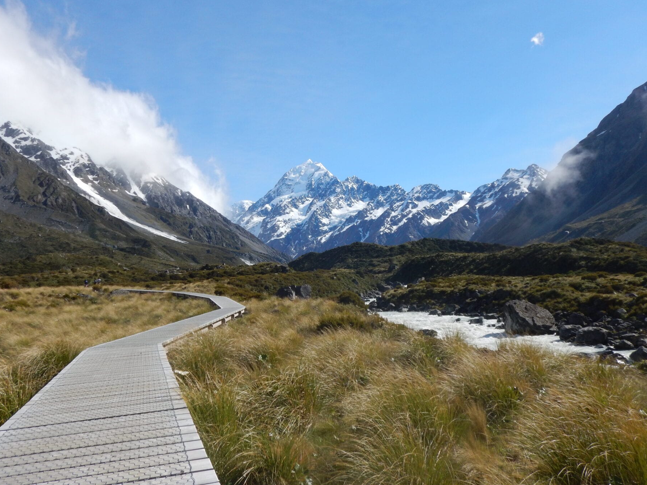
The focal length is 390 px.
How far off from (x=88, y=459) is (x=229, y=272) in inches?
2018

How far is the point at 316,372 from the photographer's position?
19.6ft

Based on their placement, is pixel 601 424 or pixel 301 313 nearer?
pixel 601 424

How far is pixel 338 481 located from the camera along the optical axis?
145 inches

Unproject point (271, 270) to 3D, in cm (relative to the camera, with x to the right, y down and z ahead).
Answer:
(-796, 435, 5866)

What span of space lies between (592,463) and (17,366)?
718 centimetres

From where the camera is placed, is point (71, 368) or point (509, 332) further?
point (509, 332)

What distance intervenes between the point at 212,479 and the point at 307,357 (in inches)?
166

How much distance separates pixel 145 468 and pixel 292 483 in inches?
57.1

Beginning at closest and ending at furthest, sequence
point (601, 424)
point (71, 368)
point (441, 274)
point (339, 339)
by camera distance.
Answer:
point (601, 424) < point (71, 368) < point (339, 339) < point (441, 274)

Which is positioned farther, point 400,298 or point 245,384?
point 400,298

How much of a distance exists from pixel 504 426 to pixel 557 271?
152 feet

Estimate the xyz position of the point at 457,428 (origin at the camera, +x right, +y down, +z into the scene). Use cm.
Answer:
(147, 206, 438)

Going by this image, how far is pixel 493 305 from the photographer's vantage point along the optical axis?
3068 centimetres

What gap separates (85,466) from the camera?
2766mm

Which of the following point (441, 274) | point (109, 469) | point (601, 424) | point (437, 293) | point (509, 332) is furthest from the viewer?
point (441, 274)

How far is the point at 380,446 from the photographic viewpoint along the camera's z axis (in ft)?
12.1

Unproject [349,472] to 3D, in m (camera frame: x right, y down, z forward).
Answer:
(0.23, 2.06, 3.53)

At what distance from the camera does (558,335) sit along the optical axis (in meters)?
18.8

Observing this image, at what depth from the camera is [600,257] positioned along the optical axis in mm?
41728

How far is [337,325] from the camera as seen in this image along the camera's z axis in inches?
464

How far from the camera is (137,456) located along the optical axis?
2.91 meters

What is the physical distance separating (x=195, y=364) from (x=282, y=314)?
9528 millimetres
